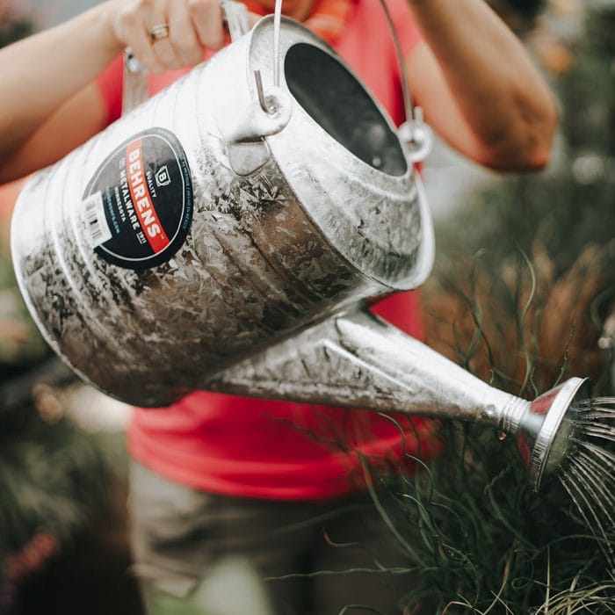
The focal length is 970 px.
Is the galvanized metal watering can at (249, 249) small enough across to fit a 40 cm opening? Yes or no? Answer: yes
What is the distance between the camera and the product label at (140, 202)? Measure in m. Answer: 0.64
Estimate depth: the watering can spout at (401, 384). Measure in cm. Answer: 65
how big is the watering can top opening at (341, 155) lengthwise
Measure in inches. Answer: 8
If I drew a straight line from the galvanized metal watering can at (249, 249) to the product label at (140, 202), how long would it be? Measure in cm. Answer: 8
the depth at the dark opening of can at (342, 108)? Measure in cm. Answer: 76
